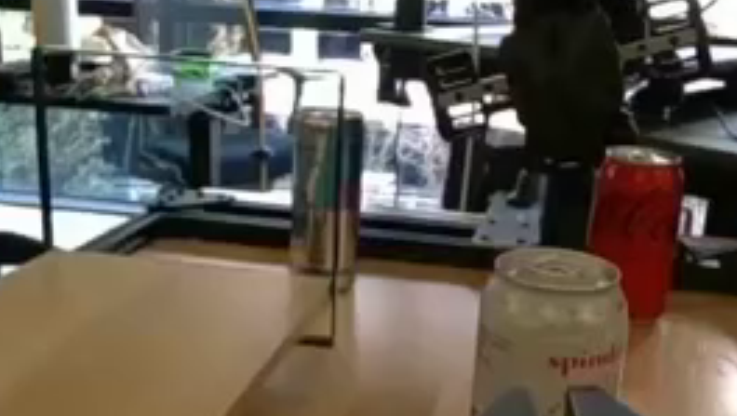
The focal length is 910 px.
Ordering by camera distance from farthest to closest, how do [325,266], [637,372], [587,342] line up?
[325,266]
[637,372]
[587,342]

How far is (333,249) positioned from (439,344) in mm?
97

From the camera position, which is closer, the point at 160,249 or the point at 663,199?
the point at 663,199

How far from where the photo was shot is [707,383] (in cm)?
55.3

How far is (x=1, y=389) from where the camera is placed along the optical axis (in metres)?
0.432

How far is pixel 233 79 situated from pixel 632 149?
2.011m

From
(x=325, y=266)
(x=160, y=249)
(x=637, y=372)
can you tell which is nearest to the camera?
(x=637, y=372)

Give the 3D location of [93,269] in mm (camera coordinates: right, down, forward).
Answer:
(-176, 41, 602)

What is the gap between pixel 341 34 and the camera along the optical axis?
3.506 metres

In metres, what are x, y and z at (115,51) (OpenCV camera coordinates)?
(-0.651, -0.404, 2.463)

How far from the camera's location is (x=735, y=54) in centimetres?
130.1

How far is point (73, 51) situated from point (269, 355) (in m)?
2.104

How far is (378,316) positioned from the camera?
651 millimetres

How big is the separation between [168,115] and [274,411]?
175.2cm

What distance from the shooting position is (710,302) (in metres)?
0.695

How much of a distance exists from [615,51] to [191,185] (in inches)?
84.90

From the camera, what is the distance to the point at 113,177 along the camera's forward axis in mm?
3531

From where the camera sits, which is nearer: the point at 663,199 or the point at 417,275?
the point at 663,199

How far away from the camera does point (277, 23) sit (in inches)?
139.24

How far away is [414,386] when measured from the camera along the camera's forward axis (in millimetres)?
540

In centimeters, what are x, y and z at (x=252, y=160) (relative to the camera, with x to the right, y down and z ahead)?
(-34.6, -14.1, 282.9)

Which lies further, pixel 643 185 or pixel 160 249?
pixel 160 249

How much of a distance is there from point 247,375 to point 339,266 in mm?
188
